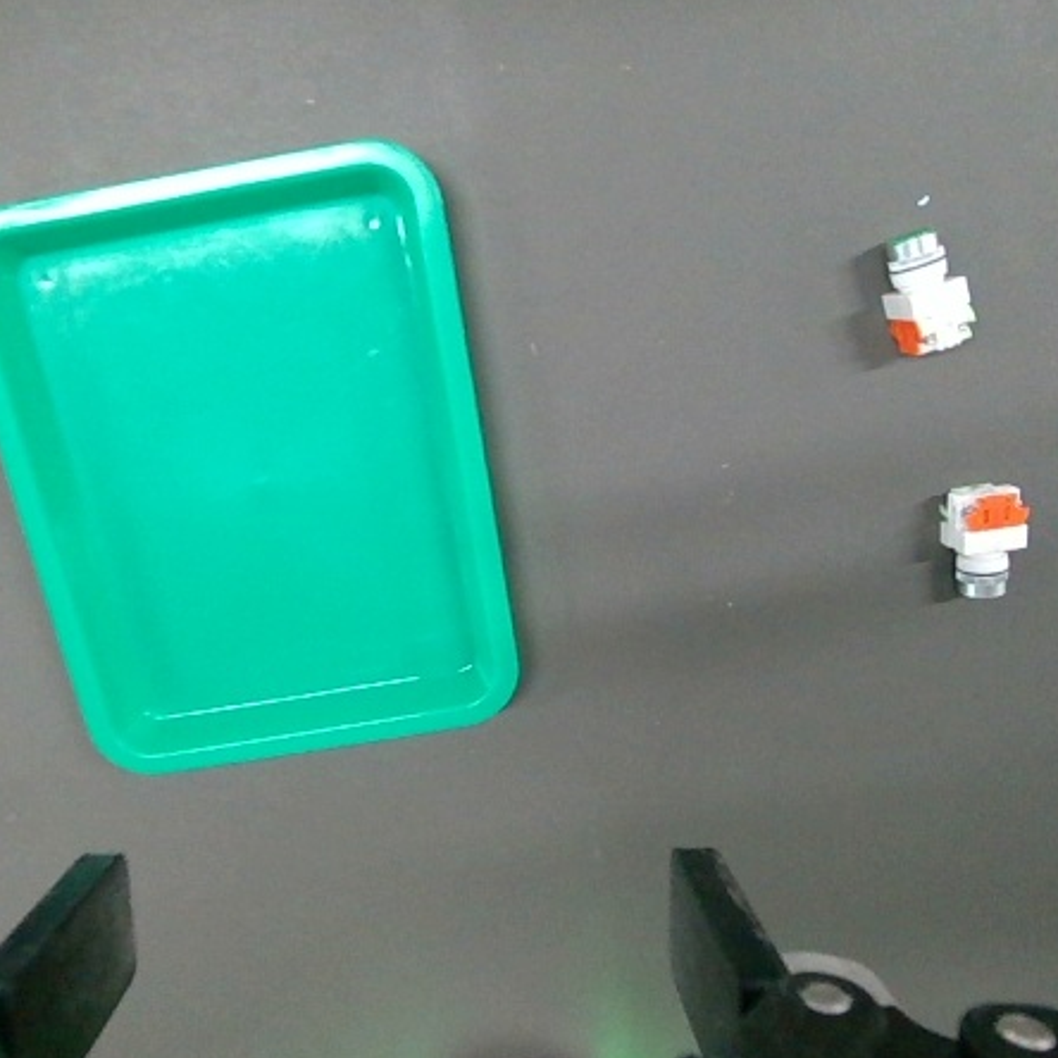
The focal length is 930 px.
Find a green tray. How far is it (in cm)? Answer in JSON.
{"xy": [220, 356], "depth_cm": 52.2}
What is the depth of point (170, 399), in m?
0.528
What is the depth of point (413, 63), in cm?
48.1
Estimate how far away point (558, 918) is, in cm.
63.4
